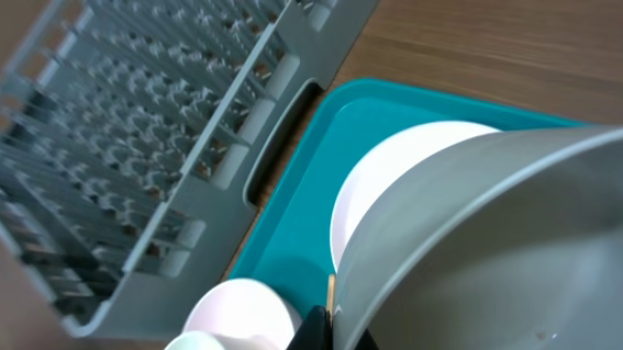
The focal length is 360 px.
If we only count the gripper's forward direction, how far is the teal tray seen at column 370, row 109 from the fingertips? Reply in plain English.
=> Moving straight along its axis, the tool tip reaches the level of the teal tray seen at column 370, row 109 after 0.308 m.
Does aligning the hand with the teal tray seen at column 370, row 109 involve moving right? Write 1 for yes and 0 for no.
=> 1
